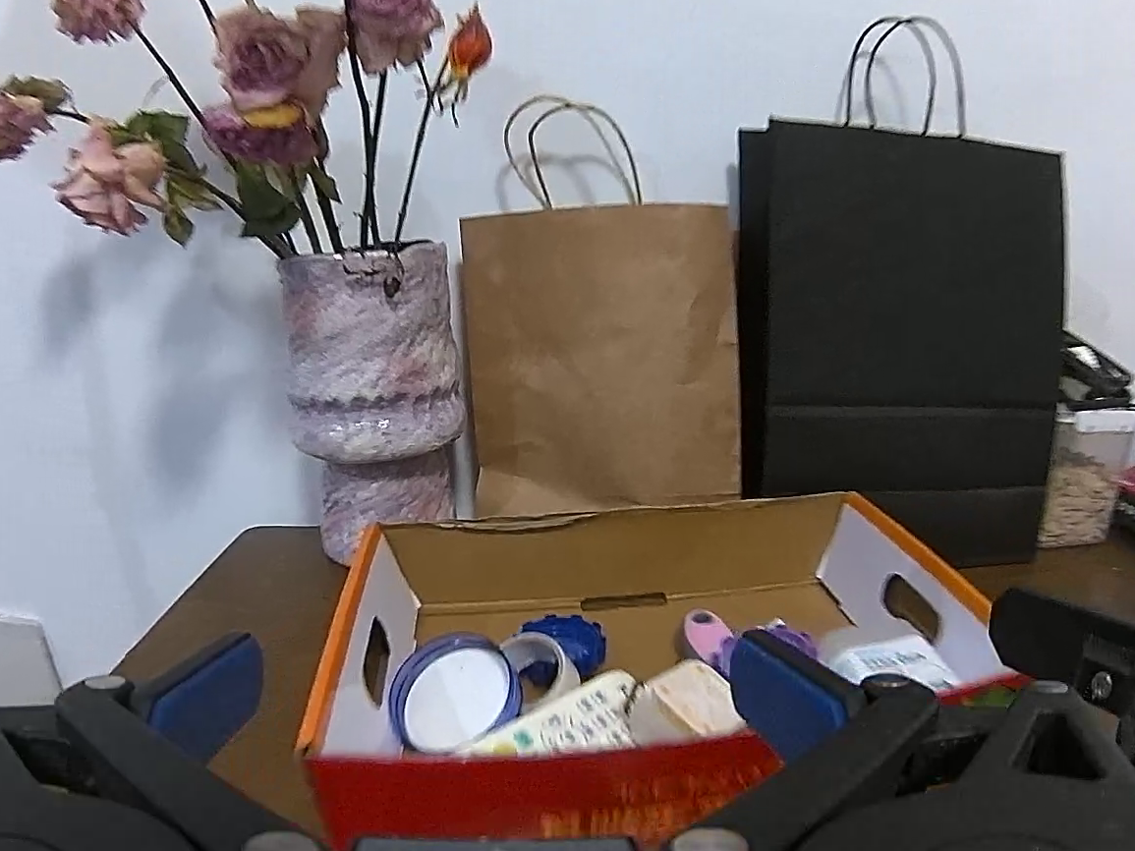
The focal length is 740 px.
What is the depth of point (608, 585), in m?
0.49
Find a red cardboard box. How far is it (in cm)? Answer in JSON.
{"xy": [822, 565], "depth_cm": 49.3}
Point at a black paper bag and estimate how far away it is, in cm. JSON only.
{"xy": [897, 263], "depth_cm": 45.2}
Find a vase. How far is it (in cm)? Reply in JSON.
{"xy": [368, 321], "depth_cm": 48.6}
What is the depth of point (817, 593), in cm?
48.3
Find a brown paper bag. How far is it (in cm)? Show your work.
Position in the image: (597, 316)
Endpoints: (464, 309), (734, 295)
Apparent size = sqrt((734 - 464)^2 + (309 - 295)^2) = 270 px
Actual size ≈ 20.8 cm
Distance = focal length * actual size / apparent size = 740 * 20.8 / 270 = 57.0 cm
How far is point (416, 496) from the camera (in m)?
0.55
